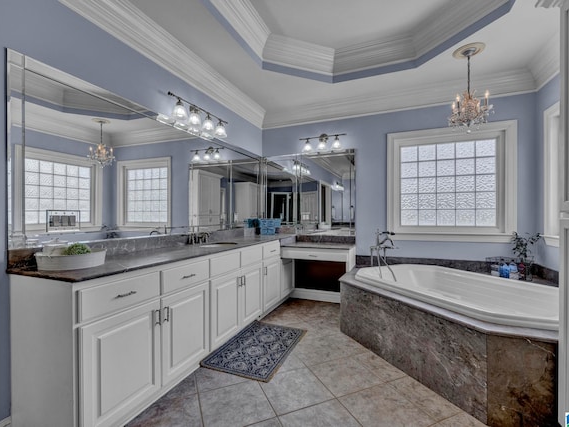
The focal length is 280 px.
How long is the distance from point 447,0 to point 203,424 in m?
3.43

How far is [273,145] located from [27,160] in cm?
298

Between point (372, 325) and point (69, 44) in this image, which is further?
point (372, 325)

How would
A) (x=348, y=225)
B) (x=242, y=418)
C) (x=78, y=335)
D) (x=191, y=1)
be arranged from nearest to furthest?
(x=78, y=335) → (x=242, y=418) → (x=191, y=1) → (x=348, y=225)

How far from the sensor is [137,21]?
2096 millimetres

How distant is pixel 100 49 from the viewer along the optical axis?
6.29 feet

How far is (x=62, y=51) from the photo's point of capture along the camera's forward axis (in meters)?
1.69

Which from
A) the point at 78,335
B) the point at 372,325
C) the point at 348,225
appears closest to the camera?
the point at 78,335

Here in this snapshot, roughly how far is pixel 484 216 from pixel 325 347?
2317 mm

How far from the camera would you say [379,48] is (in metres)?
2.88

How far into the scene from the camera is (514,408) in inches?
60.6

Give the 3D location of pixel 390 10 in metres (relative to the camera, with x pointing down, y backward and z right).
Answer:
(-1.71, -2.37, 0.89)

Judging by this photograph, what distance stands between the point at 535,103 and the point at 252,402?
3800 mm

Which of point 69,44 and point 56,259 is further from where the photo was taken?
point 69,44

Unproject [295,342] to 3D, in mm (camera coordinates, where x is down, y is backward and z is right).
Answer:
(1161, -2532, 99)

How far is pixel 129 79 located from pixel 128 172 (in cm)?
71

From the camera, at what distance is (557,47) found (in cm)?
241

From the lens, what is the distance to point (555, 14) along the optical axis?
2131mm

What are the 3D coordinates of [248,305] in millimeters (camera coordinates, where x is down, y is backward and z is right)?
(898, -2742, -352)

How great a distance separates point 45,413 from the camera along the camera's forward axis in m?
1.35

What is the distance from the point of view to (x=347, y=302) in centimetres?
270

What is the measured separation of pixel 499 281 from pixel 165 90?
136 inches

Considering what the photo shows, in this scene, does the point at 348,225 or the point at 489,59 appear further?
the point at 348,225
